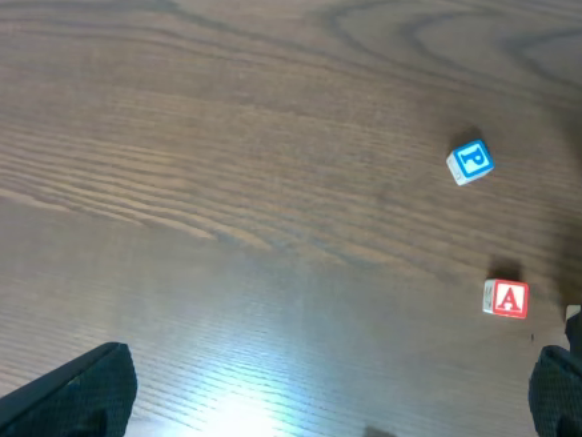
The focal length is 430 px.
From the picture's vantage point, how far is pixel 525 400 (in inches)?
14.74

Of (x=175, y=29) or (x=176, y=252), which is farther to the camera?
(x=175, y=29)

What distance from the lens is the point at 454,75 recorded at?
1.400ft

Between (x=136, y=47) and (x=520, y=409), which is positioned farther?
(x=136, y=47)

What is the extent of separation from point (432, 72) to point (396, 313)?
246mm

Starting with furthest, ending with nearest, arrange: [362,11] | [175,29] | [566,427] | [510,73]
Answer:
1. [175,29]
2. [362,11]
3. [510,73]
4. [566,427]

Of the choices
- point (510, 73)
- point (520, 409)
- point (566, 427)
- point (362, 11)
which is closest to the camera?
point (566, 427)

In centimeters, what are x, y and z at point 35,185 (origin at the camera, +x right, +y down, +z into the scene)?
(-27.1, -3.5, 48.2)

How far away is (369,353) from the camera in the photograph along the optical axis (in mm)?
402

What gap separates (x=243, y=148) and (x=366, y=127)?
0.422 ft

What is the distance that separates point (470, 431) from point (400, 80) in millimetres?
343

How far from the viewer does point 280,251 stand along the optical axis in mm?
429

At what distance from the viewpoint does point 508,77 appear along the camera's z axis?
418 millimetres

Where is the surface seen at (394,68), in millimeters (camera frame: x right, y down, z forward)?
(108, -155, 438)

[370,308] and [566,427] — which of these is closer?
[566,427]

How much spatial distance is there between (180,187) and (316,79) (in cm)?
18.0

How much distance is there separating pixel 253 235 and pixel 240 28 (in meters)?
0.23

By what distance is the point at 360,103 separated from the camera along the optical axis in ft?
1.44

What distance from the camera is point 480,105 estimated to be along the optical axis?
418mm

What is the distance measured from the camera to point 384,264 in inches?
16.20

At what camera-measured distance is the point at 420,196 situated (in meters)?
0.41

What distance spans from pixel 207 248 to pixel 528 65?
373mm

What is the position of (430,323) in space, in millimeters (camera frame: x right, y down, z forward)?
(132, 98, 397)
